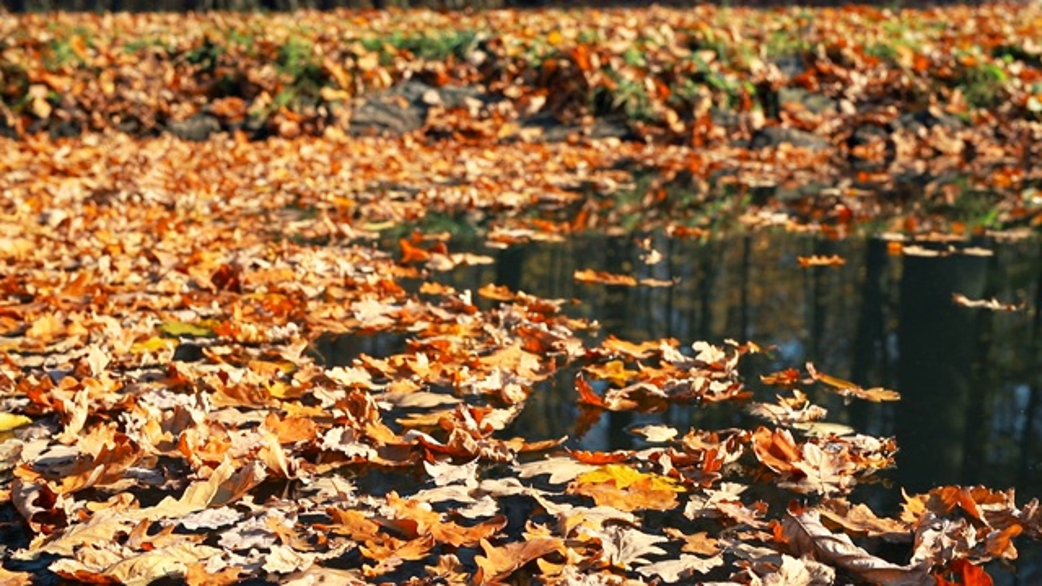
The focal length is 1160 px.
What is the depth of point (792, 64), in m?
11.219
